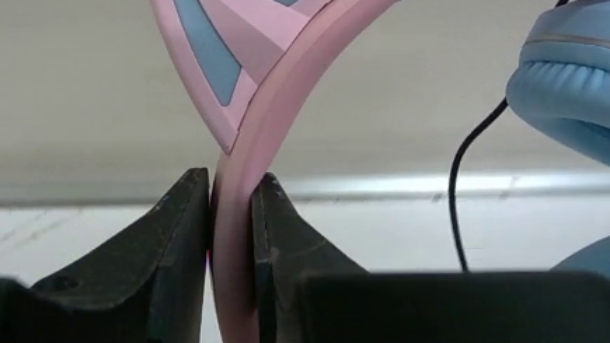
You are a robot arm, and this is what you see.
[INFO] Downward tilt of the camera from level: 58 degrees
